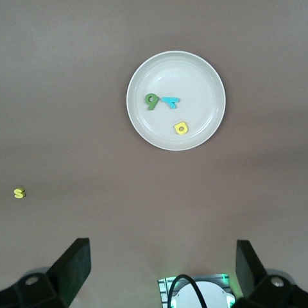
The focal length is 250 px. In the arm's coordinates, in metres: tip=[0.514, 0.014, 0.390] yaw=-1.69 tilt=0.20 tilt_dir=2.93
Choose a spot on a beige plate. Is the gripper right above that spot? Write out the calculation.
Beige plate: at (199, 70)
Where the gripper would land: (177, 126)
Gap right in the picture ≈ 0.044 m
Gap up in the picture ≈ 0.112 m
Picture right, in the arm's axes = (cos(yaw), sin(yaw)) = (cos(-1.69), sin(-1.69)) = (-0.119, -0.993)
Picture up, in the arm's axes = (-sin(yaw), cos(yaw)) = (0.993, -0.119)
Move = gap right * picture right + gap up * picture up = 0.044 * (-0.119, -0.993) + 0.112 * (0.993, -0.119) = (0.106, -0.057) m
Goal = tip + move = (0.514, 0.014) + (0.106, -0.057) = (0.620, -0.043) m
Length of the move = sqrt(0.106^2 + (-0.057)^2) = 0.120 m
Lined up (within 0.02 m)? 0.120 >= 0.02, so no
